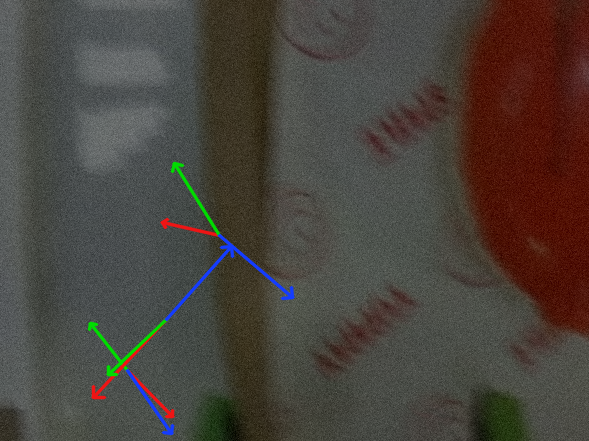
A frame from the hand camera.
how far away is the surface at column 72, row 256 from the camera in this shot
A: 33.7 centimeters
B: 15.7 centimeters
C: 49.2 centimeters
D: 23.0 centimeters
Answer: B
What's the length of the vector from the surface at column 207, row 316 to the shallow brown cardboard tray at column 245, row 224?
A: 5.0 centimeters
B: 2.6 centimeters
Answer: B
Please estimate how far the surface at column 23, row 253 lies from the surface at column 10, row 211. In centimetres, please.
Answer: 0.8 centimeters
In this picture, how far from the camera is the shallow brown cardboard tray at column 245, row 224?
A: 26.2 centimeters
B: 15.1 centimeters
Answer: B
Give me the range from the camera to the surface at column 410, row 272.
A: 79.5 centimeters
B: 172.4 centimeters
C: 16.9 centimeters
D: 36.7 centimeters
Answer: C
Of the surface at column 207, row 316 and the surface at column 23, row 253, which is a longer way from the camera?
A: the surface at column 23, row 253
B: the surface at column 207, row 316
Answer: B
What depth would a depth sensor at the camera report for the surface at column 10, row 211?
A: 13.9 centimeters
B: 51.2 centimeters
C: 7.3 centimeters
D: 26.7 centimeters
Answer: A
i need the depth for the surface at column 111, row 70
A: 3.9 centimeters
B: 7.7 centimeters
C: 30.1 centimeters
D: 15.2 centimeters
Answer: D
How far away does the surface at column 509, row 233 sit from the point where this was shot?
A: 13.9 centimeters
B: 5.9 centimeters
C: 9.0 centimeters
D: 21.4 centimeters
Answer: A
